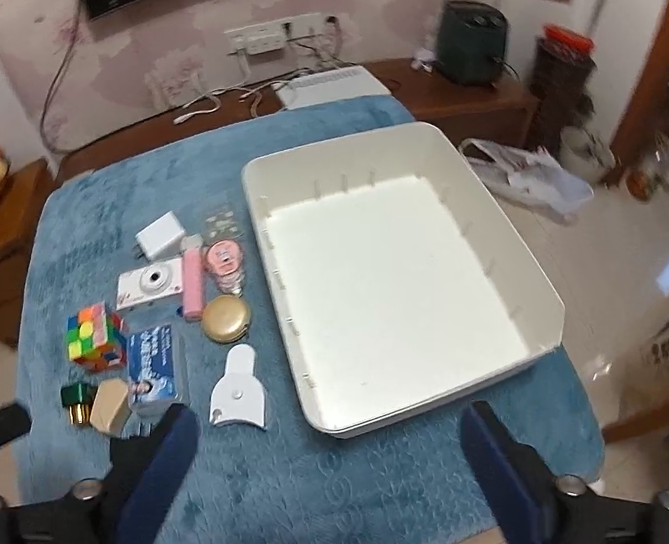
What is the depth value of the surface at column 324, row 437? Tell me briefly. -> 33.3 cm or so.
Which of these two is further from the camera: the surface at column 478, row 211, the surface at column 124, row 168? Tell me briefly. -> The surface at column 124, row 168 is the farther one.
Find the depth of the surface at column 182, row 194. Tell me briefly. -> It's about 52.4 cm away.
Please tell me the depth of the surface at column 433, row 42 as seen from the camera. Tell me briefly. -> Looks like 133.1 cm.
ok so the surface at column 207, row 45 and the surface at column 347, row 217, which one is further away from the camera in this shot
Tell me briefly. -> the surface at column 207, row 45
